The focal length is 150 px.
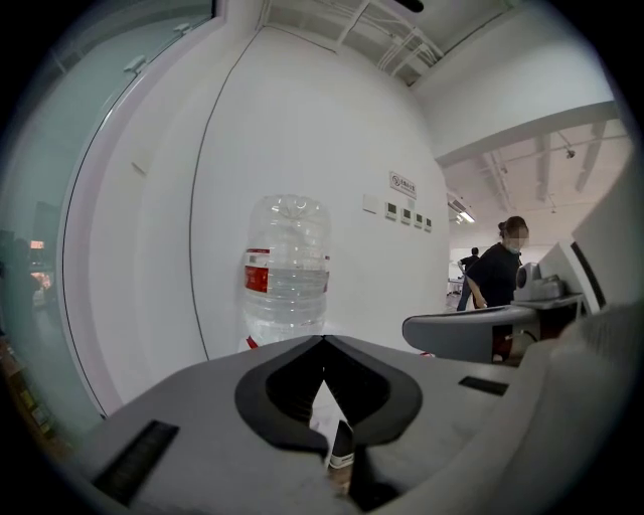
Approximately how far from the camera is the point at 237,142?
19.34 inches

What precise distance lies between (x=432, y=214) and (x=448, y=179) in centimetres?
383.4

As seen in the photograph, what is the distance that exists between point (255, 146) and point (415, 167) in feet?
3.642

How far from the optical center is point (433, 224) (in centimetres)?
102.9

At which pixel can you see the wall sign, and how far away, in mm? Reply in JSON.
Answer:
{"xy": [405, 183], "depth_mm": 897}

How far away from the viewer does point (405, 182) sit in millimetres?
897

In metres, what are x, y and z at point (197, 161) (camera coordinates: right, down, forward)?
(-0.489, -0.376, 0.431)

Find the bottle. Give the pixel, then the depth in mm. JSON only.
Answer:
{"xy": [287, 267], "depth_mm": 354}

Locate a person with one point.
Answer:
(498, 277)

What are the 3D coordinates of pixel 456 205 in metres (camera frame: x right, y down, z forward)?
(3.748, -1.467, 3.334)

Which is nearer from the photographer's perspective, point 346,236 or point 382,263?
point 346,236

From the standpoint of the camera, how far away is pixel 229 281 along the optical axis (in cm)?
49.7

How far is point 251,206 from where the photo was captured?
52.8 cm

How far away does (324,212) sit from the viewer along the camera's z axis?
434 millimetres

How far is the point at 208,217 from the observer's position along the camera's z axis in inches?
18.28

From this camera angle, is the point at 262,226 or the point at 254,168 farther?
the point at 254,168

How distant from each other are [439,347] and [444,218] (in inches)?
58.63

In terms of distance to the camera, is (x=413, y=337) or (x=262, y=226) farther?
(x=262, y=226)

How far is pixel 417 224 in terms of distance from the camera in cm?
93.7

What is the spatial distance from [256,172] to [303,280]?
0.482m
